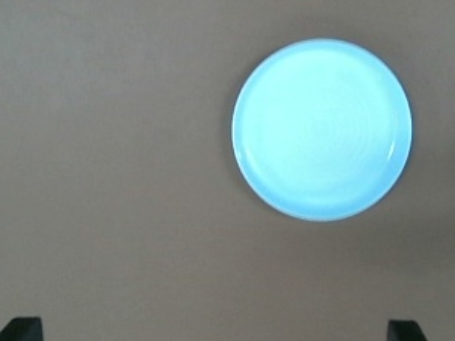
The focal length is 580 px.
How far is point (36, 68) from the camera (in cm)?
61.2
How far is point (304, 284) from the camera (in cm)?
63.0
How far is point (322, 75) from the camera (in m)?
0.61
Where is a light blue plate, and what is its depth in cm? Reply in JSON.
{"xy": [322, 114], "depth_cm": 61.4}
